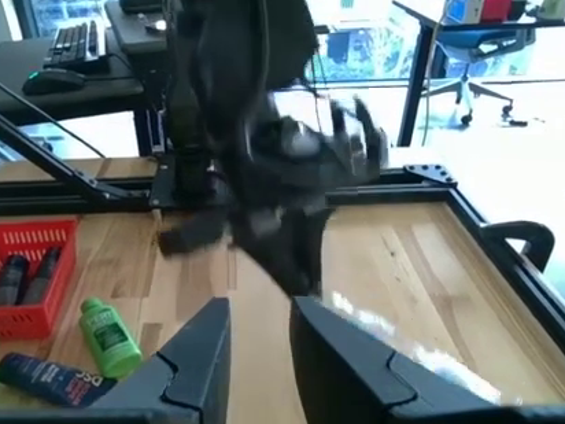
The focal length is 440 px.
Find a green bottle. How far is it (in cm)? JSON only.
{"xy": [113, 346], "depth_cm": 41.2}
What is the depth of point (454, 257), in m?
0.54
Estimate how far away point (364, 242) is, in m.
0.57
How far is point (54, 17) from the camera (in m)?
3.17
